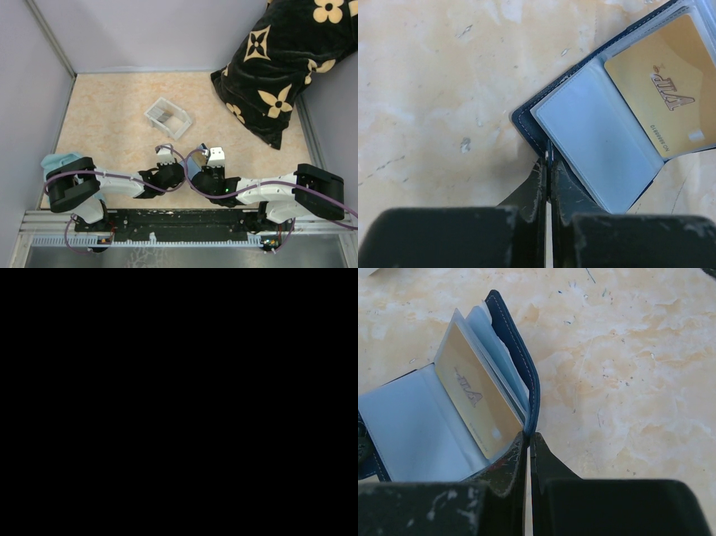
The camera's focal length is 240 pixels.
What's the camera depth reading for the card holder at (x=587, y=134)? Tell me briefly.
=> It's 15.4 cm away.
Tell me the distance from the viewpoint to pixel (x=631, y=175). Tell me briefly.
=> Its depth is about 16.5 cm.
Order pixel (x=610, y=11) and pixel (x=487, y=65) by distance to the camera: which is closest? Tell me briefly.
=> Pixel (x=487, y=65) is closer to the camera.
